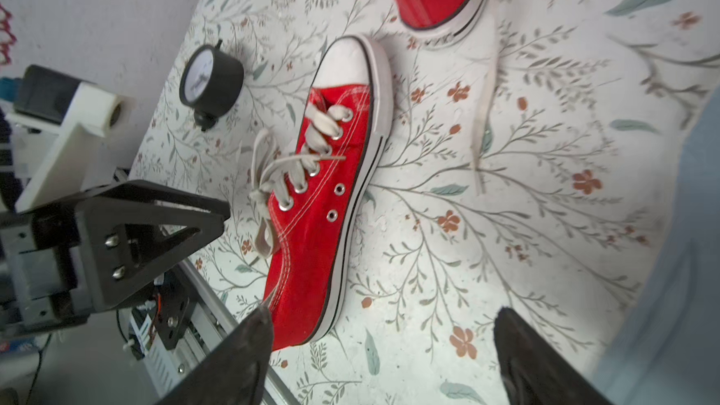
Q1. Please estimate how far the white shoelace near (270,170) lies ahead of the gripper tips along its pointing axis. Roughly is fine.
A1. About 5 inches.

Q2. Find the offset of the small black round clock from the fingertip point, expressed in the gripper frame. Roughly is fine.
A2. Left 9 inches; up 1 inch; forward 12 inches.

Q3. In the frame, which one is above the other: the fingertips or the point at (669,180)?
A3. The point at (669,180) appears above the fingertips in the frame.

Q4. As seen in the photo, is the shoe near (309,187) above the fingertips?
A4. Yes.

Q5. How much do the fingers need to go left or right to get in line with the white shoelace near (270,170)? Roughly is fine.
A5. Left 3 inches.

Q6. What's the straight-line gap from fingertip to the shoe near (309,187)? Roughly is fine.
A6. About 5 inches.

